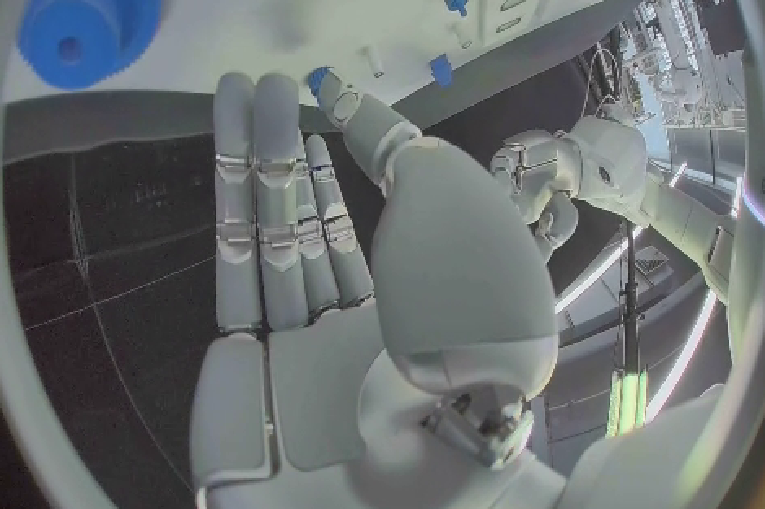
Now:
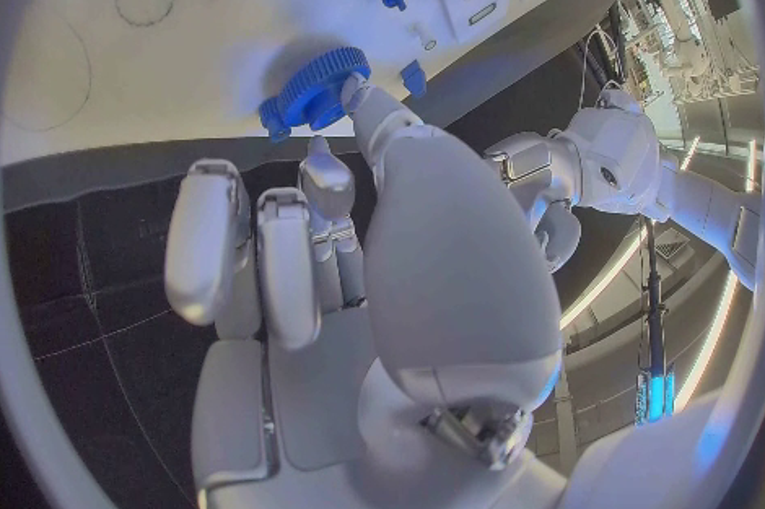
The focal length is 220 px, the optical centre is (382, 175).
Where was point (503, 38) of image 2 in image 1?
[517, 45]
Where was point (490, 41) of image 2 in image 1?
[506, 46]
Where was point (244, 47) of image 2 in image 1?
[321, 17]
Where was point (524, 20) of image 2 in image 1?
[538, 32]
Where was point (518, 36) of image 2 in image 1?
[529, 45]
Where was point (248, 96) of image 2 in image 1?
[305, 62]
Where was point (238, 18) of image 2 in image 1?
out of view
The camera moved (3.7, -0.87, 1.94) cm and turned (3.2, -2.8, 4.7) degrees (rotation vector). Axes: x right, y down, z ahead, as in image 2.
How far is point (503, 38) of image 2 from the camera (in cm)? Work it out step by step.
Same point in image 1: (517, 45)
Lens distortion: too large to triangulate
Estimated depth ~ 23.3 cm
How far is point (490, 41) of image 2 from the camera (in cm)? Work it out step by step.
Same point in image 1: (506, 46)
Lens distortion: too large to triangulate
Estimated depth ~ 22.7 cm
